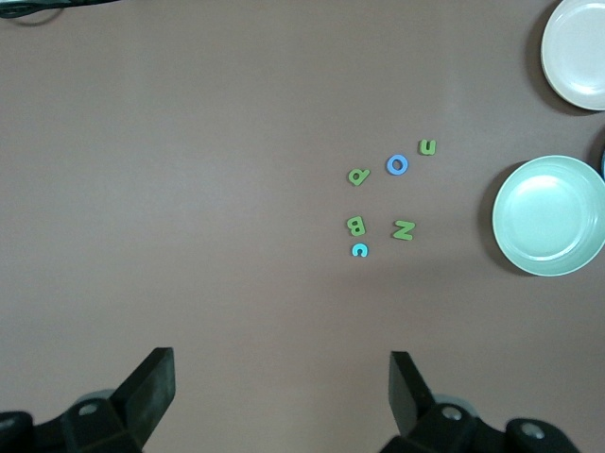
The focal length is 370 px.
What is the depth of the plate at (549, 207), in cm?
60.7
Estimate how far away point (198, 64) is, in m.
0.595
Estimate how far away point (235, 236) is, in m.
0.615
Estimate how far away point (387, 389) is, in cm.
63.5
